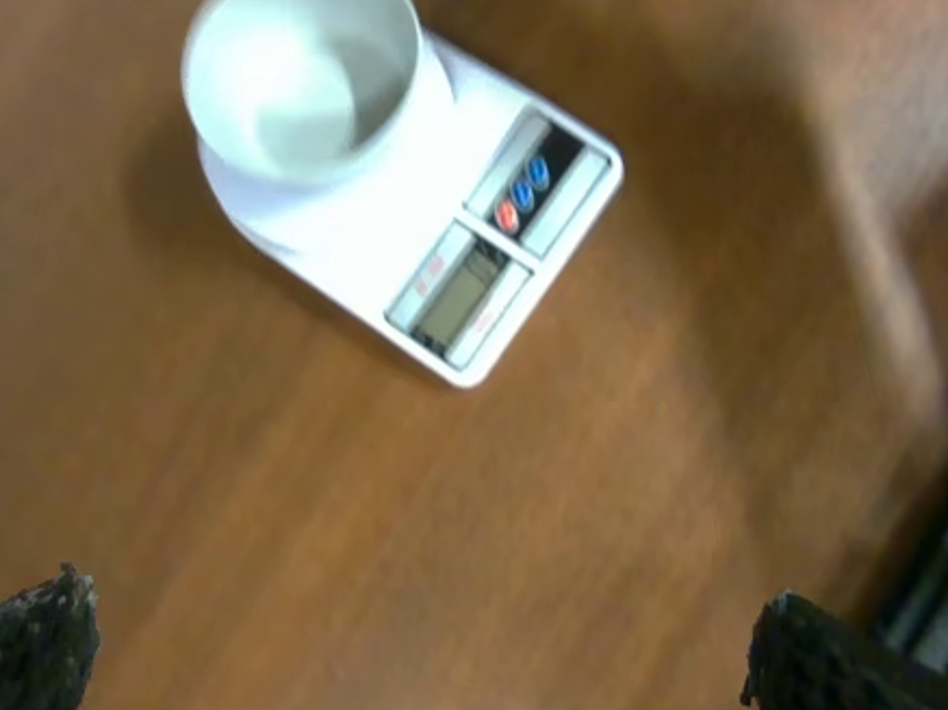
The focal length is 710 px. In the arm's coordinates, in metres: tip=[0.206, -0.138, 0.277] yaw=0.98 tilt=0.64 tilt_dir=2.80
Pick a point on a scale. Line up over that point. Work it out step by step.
Scale: pixel (437, 242)
Spot straight below the gripper: (531, 525)
Error right in the picture ≈ -0.048 m
Error up in the picture ≈ 0.150 m
Picture right, in the arm's axes = (cos(yaw), sin(yaw)) = (cos(0.98), sin(0.98)) = (0.557, 0.830)
Picture up, in the arm's axes = (-sin(yaw), cos(yaw)) = (-0.830, 0.557)
Move = error right × picture right + error up × picture up = -0.048 × (0.557, 0.830) + 0.150 × (-0.830, 0.557) = (-0.151, 0.044) m
Goal = tip + move = (0.206, -0.138) + (-0.151, 0.044) = (0.055, -0.094) m
Distance to move = √((-0.151)² + 0.044²) = 0.157 m
Lined up before moving (within 0.02 m)? 0.157 ≥ 0.02, so no
